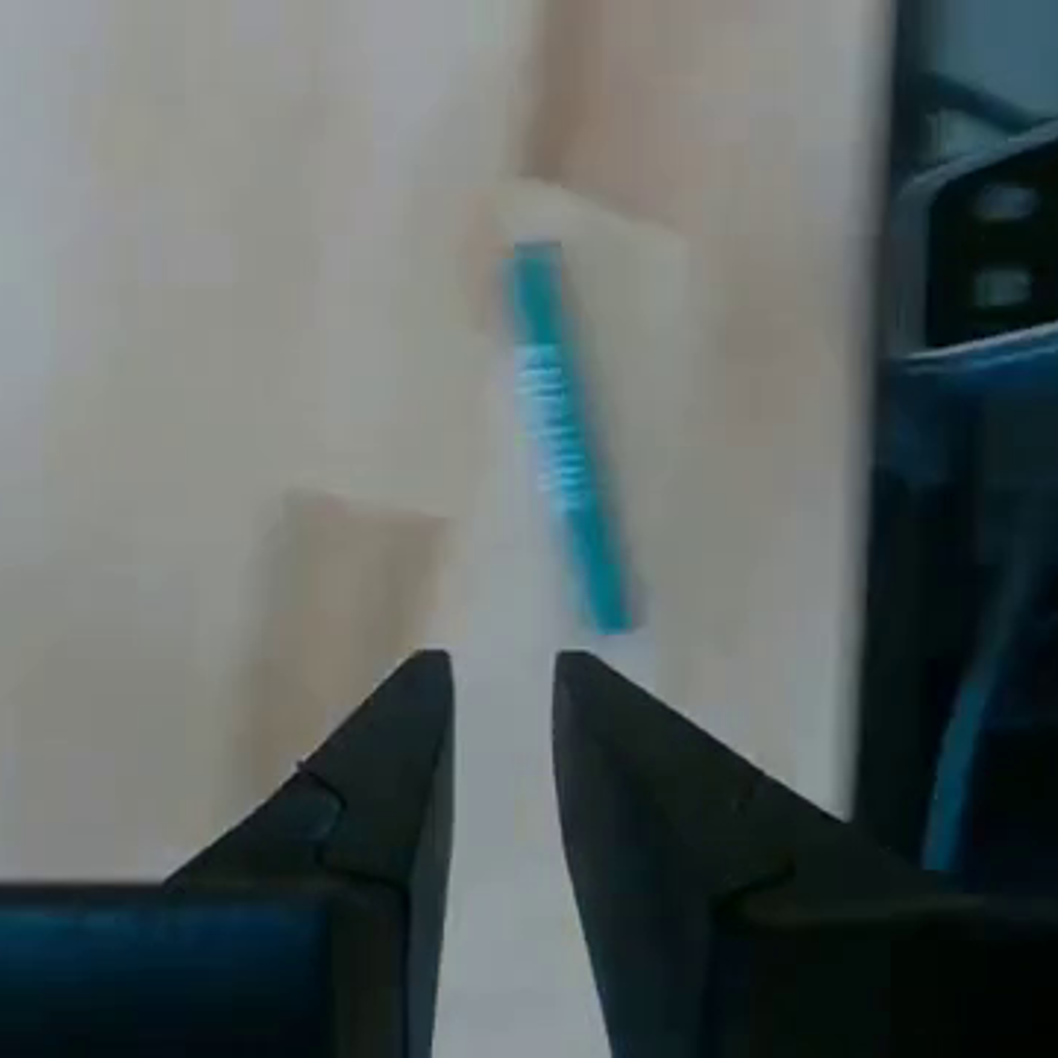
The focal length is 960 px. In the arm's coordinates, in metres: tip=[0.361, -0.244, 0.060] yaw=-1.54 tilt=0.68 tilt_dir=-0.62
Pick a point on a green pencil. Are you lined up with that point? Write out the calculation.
Green pencil: at (565, 468)
Going straight down, the gripper lands at: (337, 704)
Offset right in the image: about 0.044 m
Offset up in the image: about 0.045 m
Image right, in the arm's axes = (cos(yaw), sin(yaw)) = (cos(-1.54), sin(-1.54)) = (0.031, -1.000)
Image up, in the arm's axes = (-sin(yaw), cos(yaw)) = (1.000, 0.031)
Move = offset right * image right + offset up * image up = 0.044 * (0.031, -1.000) + 0.045 * (1.000, 0.031) = (0.046, -0.043) m
New position = tip + move = (0.361, -0.244) + (0.046, -0.043) = (0.407, -0.287) m
Distance to move = sqrt(0.046^2 + (-0.043)^2) = 0.063 m
Lined up (within 0.02 m)? 0.063 >= 0.02, so no
